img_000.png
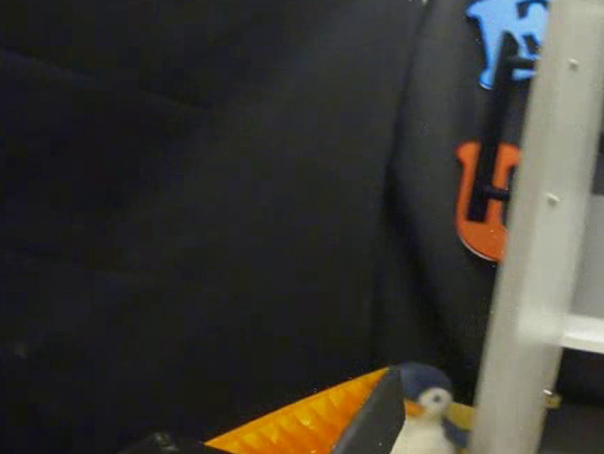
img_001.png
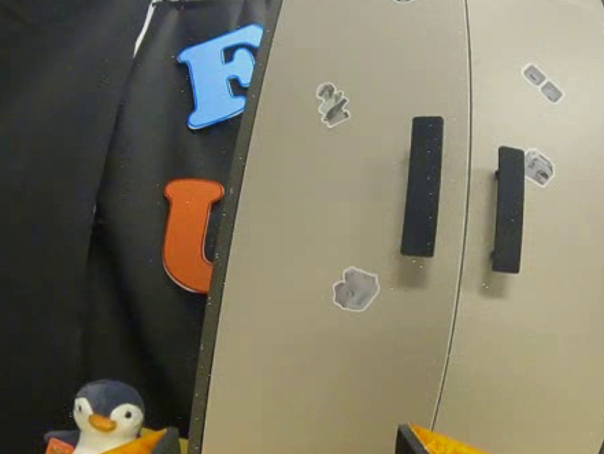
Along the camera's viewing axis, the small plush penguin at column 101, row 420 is 48.4 cm out.
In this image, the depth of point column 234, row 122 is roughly 104.0 cm.
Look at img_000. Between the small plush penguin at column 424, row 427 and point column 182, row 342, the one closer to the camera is the small plush penguin at column 424, row 427.
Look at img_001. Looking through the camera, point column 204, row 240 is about 95.2 cm away.
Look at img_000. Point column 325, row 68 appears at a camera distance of 83.6 cm.
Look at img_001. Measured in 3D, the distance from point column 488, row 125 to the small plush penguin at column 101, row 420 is 60.9 cm.
